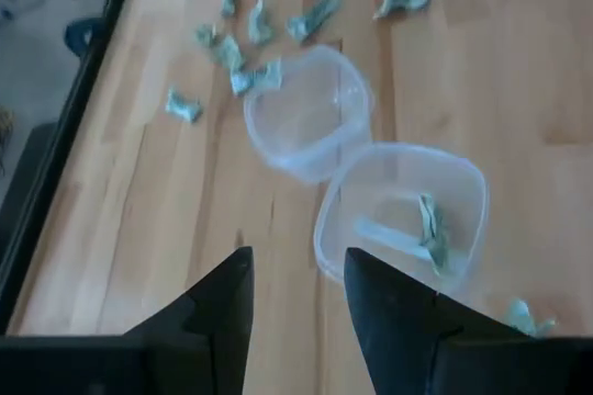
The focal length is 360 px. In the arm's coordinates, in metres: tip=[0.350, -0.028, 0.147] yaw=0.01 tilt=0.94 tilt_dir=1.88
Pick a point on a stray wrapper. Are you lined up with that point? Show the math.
Stray wrapper: at (185, 109)
Spot straight below the gripper: (371, 336)
Error right in the image ≈ -0.157 m
Error up in the image ≈ 0.238 m
Image right, in the arm's axes = (cos(yaw), sin(yaw)) = (cos(0.01), sin(0.01)) = (1.000, 0.010)
Image up, in the arm's axes = (-sin(yaw), cos(yaw)) = (-0.010, 1.000)
Move = error right * image right + error up * image up = -0.157 * (1.000, 0.010) + 0.238 * (-0.010, 1.000) = (-0.159, 0.236) m
New position = tip + move = (0.350, -0.028) + (-0.159, 0.236) = (0.191, 0.208) m
Distance to move = sqrt((-0.159)^2 + 0.236^2) = 0.285 m
Lined up (within 0.02 m)? 0.285 >= 0.02, so no
